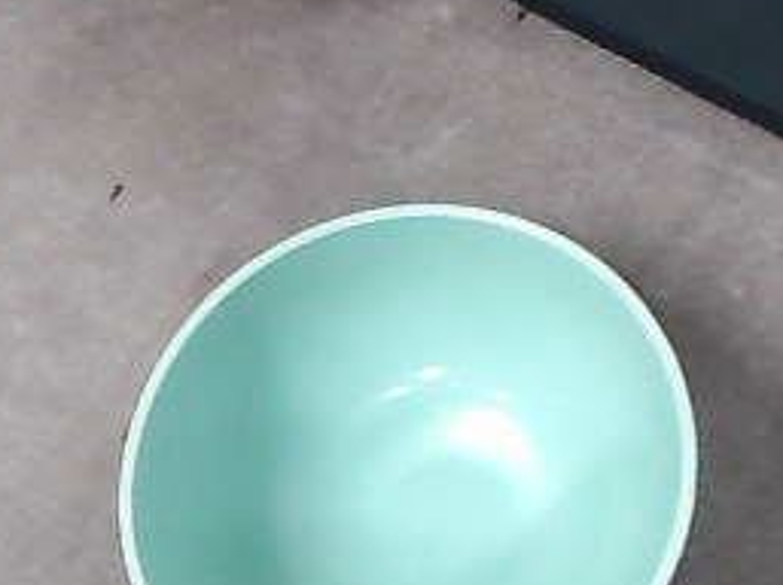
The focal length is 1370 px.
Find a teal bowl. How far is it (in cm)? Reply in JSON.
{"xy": [403, 507], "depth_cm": 32.8}
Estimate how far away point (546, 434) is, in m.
0.317
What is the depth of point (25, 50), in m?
0.428
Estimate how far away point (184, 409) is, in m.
0.305
